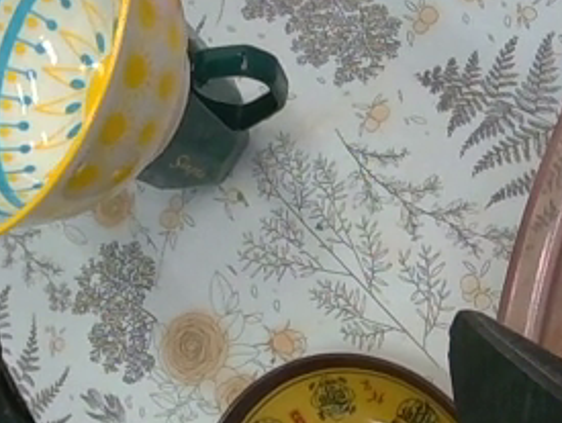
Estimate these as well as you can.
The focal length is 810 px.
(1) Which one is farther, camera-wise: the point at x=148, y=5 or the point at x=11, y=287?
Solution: point at x=11, y=287
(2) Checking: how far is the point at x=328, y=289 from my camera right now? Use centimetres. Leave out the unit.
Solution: 42.4
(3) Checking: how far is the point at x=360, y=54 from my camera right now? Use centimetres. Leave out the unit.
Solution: 45.2
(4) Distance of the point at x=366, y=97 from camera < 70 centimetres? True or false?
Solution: true
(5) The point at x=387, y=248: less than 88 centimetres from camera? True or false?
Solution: true
